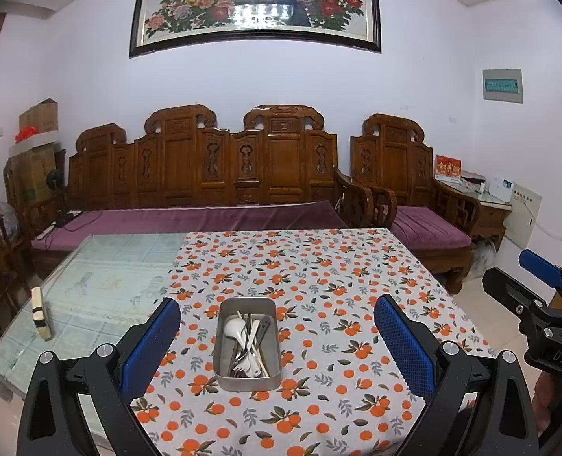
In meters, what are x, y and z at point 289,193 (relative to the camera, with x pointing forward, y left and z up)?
(1.556, -0.052, 0.220)

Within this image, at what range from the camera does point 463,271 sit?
47.40 inches

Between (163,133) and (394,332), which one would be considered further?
(163,133)

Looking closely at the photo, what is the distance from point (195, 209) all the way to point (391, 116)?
1.490 meters

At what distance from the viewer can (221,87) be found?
1366 millimetres

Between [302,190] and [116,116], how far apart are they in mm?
1488

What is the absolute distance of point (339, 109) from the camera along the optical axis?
1469 mm

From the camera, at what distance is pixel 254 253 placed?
0.799 meters

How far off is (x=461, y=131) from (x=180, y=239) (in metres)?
2.191

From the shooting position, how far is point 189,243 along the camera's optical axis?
2.789 ft

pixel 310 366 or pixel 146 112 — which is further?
pixel 146 112

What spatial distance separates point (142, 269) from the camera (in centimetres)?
68.9

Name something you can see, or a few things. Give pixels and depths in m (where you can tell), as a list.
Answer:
- metal tray [274, 372]
- carved wooden sofa [207, 168]: 1.492 m
- orange-patterned tablecloth [318, 278]: 0.683 m
- armchair [416, 183]: 1.590 m
- small taped block [40, 313]

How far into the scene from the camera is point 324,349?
0.455 metres

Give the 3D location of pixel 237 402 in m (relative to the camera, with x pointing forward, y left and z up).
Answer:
(0.339, 0.076, -0.306)

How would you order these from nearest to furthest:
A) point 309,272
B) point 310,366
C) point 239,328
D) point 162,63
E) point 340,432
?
point 340,432 < point 310,366 < point 239,328 < point 309,272 < point 162,63

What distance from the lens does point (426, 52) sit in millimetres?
1269

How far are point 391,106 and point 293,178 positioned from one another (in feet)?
2.997
